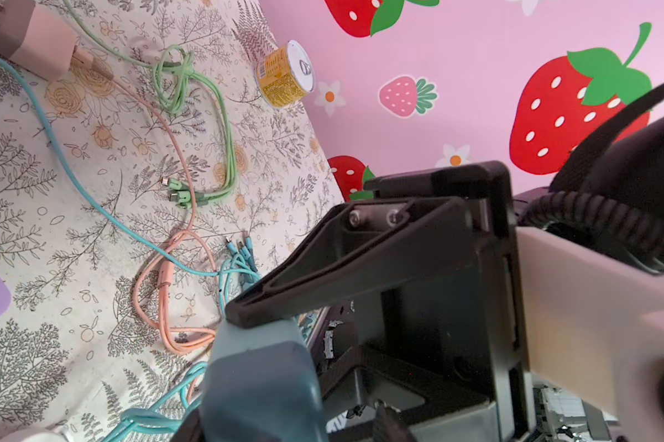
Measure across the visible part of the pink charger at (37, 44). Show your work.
Physical span ≈ 4.5 cm
Edges: (23, 67), (56, 15)
Span in pixels = √((56 - 23)² + (67 - 15)²) = 62 px
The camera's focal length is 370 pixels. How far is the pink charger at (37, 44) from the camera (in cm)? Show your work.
Distance from the camera = focal length × physical span / span in pixels = 370 × 4.5 / 62 = 26.9 cm
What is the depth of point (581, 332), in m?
0.112
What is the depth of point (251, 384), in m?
0.081
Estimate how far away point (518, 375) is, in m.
0.137
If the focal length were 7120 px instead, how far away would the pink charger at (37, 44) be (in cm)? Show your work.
Distance from the camera = focal length × physical span / span in pixels = 7120 × 4.5 / 62 = 516.8 cm
